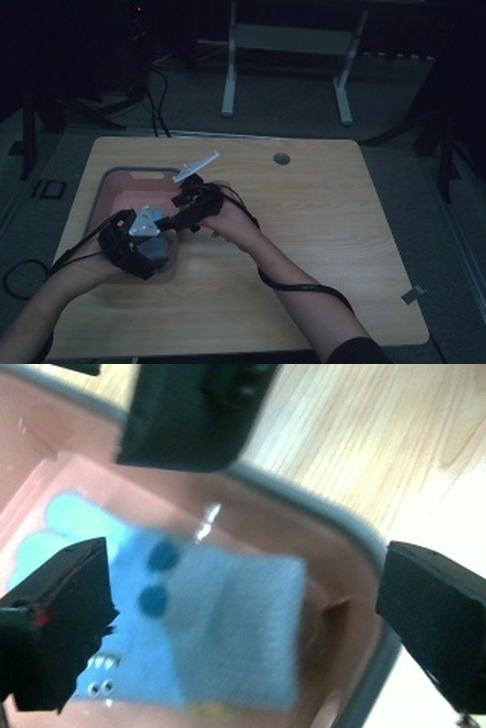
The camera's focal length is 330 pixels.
* **the light blue glove at pixel (211, 621) distance to camera:** 131 millimetres
* **depth of the pink bin at pixel (318, 507):** 121 millimetres
* **more distant: the surface at (443, 572) or the surface at (102, 673):** the surface at (102, 673)
* **spatial distance the light blue glove at pixel (211, 621) to the surface at (140, 585):** 34 millimetres
* **depth of the surface at (130, 569):** 139 millimetres
